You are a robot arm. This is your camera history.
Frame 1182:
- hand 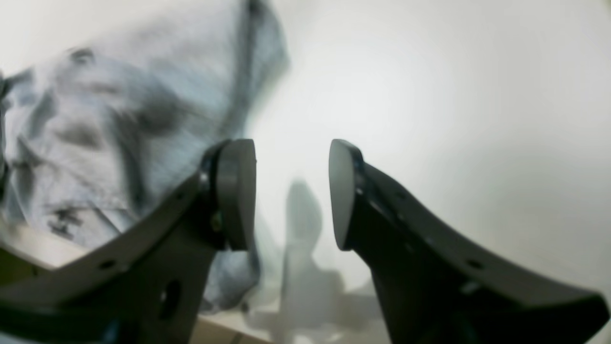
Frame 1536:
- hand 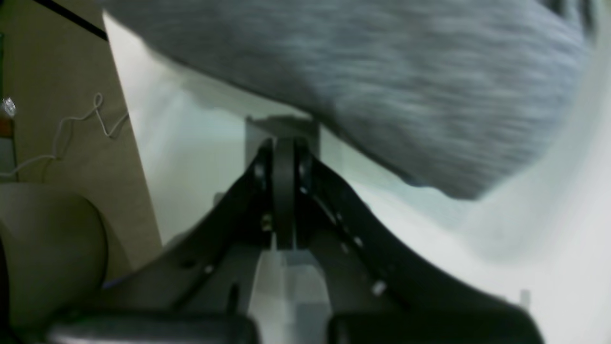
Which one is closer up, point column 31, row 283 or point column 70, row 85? Point column 31, row 283, it seems.
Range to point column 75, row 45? The camera is 114.1 cm from point column 75, row 45.
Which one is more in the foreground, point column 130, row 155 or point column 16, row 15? Point column 130, row 155 is the nearer one.
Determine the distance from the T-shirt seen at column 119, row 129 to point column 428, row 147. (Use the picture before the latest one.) Best guess: 18.6 cm.
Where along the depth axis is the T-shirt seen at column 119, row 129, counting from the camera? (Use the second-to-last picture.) Depth: 15.9 cm.
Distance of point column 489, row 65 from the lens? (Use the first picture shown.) Its depth is about 14.8 cm.
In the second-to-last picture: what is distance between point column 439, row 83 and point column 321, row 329 Looks like 17.3 cm.
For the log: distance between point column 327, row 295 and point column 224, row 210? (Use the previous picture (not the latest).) My estimate is 12.1 cm.
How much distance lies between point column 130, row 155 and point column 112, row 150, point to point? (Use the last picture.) About 10.1 cm.
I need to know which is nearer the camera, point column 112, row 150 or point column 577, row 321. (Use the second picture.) Point column 577, row 321 is the nearer one.
